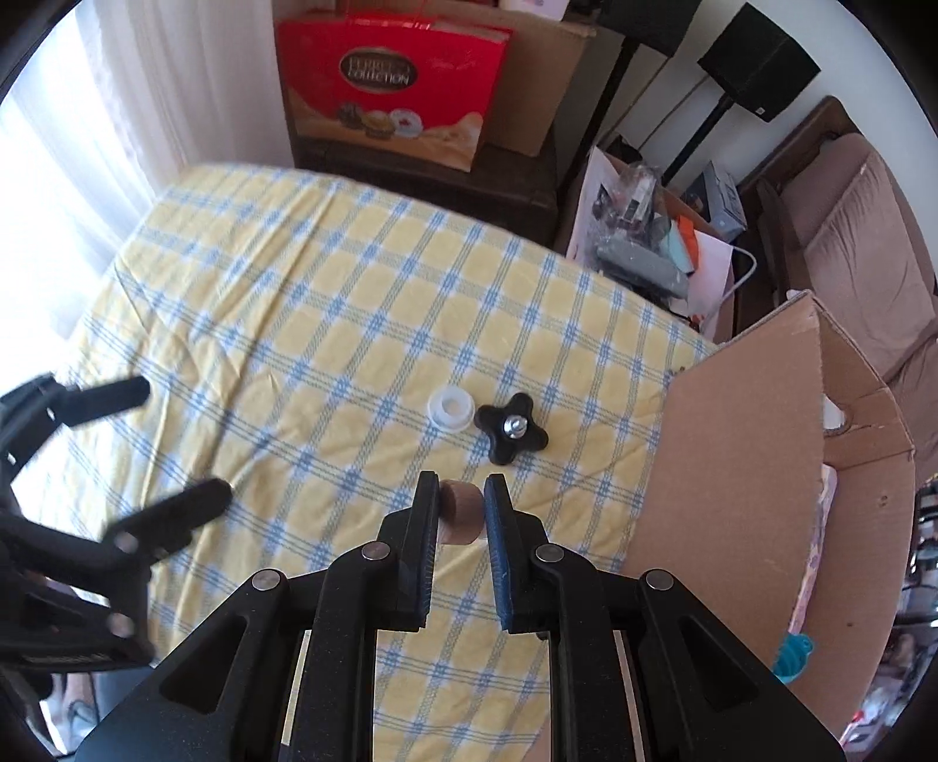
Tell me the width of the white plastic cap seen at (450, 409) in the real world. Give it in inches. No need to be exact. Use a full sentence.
A gripper closing on the white plastic cap seen at (450, 409) needs an opening of about 1 inch.
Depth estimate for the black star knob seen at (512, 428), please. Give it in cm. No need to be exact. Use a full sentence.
In camera coordinates, the black star knob seen at (512, 428) has a depth of 19 centimeters.
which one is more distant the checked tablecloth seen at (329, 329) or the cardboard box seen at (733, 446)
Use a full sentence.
When the checked tablecloth seen at (329, 329) and the cardboard box seen at (733, 446) are compared by camera distance, the farther is the checked tablecloth.
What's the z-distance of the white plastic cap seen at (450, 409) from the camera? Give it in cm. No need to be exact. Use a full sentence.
In camera coordinates, the white plastic cap seen at (450, 409) has a depth of 20 centimeters.
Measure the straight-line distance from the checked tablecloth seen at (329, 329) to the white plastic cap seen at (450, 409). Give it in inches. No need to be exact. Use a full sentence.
From the checked tablecloth seen at (329, 329) to the white plastic cap seen at (450, 409) it is 4 inches.
